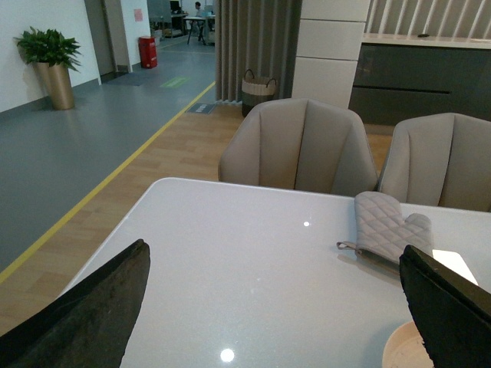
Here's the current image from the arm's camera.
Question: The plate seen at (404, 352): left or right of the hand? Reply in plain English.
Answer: Compared with the jaws, the plate seen at (404, 352) is off to the right.

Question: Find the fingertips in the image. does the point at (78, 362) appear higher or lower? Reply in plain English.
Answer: In the image, the point at (78, 362) appears lower than the fingertips.

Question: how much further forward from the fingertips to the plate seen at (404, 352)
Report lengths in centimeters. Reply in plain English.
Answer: In the gripper's forward direction, the gap from the tips to the plate seen at (404, 352) measures 17.3 cm.

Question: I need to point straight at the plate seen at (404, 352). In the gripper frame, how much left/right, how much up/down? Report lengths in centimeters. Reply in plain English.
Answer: To center the plate seen at (404, 352) on the tool axis, the gripper moves 21.3 cm to the right and 33.9 cm down.

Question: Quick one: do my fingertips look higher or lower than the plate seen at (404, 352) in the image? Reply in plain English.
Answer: The fingertips are higher in the image.

